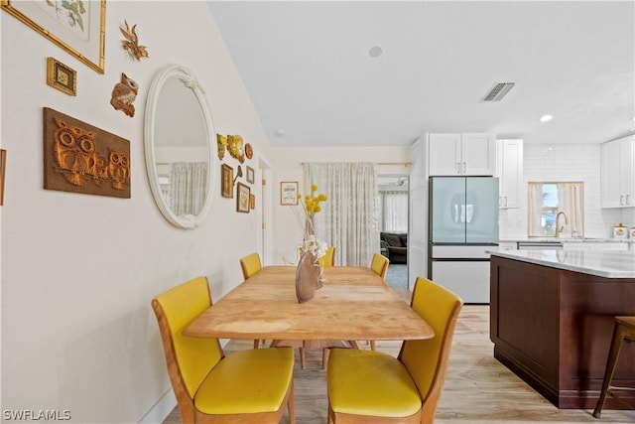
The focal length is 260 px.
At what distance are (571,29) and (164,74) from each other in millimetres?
3485

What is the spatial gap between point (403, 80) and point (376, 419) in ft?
10.5

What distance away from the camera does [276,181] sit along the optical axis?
453 centimetres

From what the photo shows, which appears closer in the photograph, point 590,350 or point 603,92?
point 590,350

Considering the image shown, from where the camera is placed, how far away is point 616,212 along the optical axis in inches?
170

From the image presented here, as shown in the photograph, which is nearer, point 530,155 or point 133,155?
point 133,155

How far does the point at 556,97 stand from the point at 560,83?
29cm

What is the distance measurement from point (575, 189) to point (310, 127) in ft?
15.2

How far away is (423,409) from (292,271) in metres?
1.37

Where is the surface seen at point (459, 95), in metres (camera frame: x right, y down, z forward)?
(1.77, -1.45, 3.23)

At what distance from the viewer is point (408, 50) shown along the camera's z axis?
267 centimetres

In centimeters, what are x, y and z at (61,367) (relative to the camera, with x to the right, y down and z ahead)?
(-93, 56, 94)

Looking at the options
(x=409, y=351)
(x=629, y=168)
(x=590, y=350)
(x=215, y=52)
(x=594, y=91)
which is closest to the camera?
(x=409, y=351)

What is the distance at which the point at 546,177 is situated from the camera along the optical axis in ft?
14.7

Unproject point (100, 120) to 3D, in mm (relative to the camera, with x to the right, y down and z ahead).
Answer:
(-929, -391, 1111)

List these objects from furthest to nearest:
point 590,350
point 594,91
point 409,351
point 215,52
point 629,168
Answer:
point 629,168 → point 594,91 → point 215,52 → point 590,350 → point 409,351

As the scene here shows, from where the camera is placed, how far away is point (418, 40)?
255cm

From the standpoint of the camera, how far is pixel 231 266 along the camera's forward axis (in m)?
2.68

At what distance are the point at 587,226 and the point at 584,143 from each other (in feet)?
4.63

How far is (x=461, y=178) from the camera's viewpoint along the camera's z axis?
370 centimetres

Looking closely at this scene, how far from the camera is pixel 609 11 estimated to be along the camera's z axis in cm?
224

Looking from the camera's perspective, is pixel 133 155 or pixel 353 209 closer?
pixel 133 155

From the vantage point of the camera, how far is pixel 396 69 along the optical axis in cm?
289
